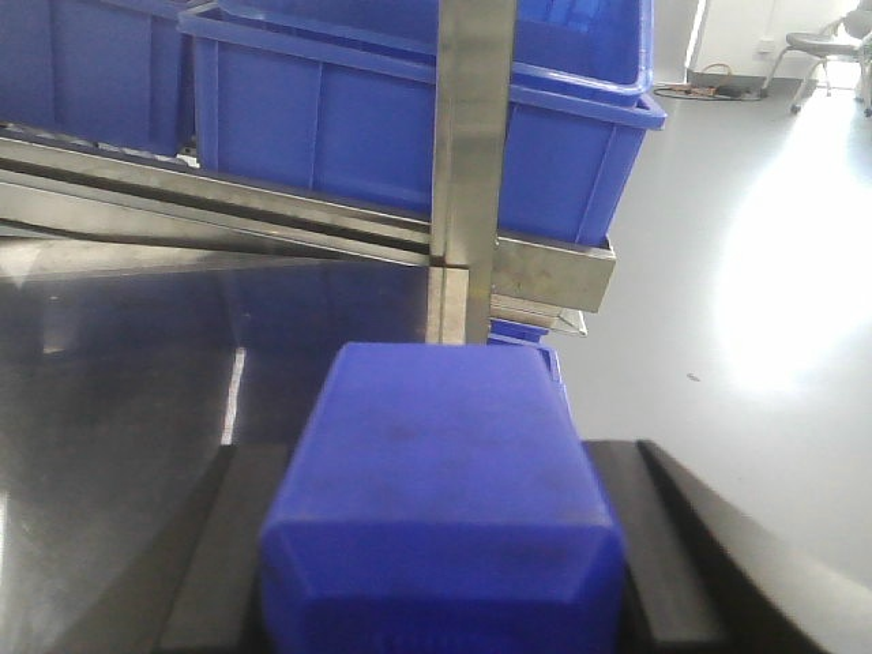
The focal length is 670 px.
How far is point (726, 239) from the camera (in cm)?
253.1
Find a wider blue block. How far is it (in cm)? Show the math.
Location: (440, 521)
Edges: (277, 499), (604, 499)
Span in pixels = 604 − 277 = 327 px
Actual span ≈ 3.7 cm
Depth = focal length × actual span / span in pixels = 670 × 3.7 / 327 = 7.6 cm
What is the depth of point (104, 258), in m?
0.654
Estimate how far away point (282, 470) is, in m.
0.098
